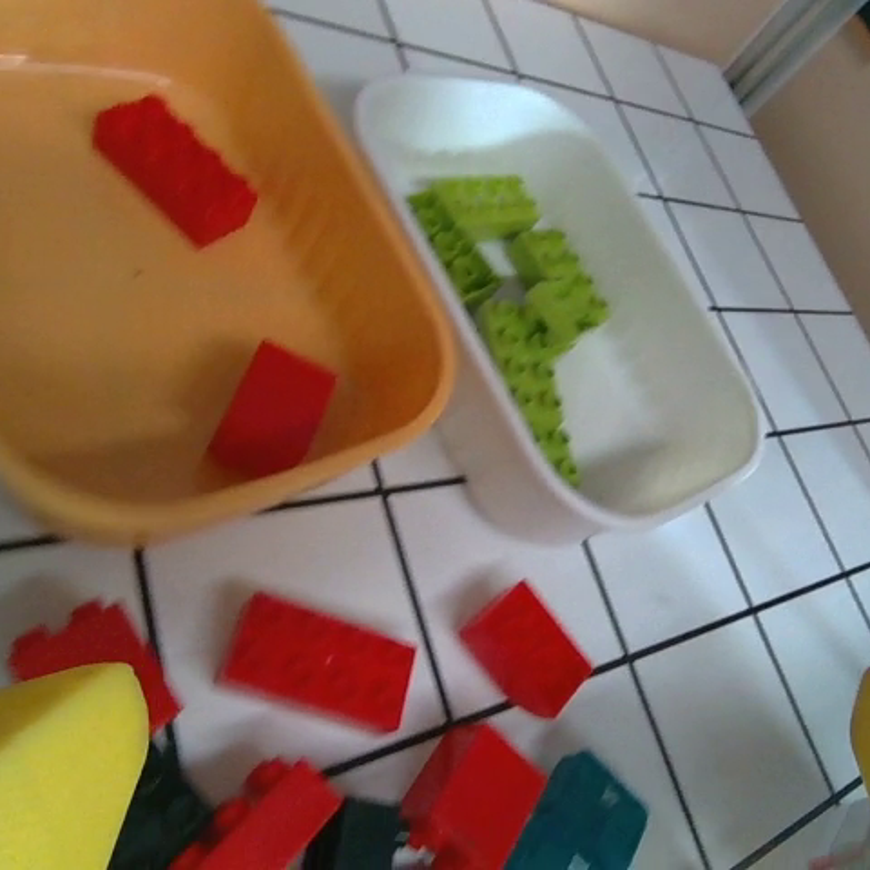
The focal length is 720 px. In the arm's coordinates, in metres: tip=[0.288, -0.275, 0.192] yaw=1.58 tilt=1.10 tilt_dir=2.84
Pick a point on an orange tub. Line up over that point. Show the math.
Orange tub: at (87, 339)
Spot straight below the gripper: (209, 797)
Offset right in the image ≈ -0.074 m
Offset up in the image ≈ 0.153 m
Image right, in the arm's axes = (cos(yaw), sin(yaw)) = (cos(1.58), sin(1.58)) = (-0.009, 1.000)
Image up, in the arm's axes = (-sin(yaw), cos(yaw)) = (-1.000, -0.009)
Move = offset right × image right + offset up × image up = -0.074 × (-0.009, 1.000) + 0.153 × (-1.000, -0.009) = (-0.152, -0.075) m
New position = tip + move = (0.288, -0.275) + (-0.152, -0.075) = (0.136, -0.350) m
Length of the move = √((-0.152)² + (-0.075)²) = 0.169 m
Lined up before the move (within 0.02 m)? 0.169 ≥ 0.02, so no
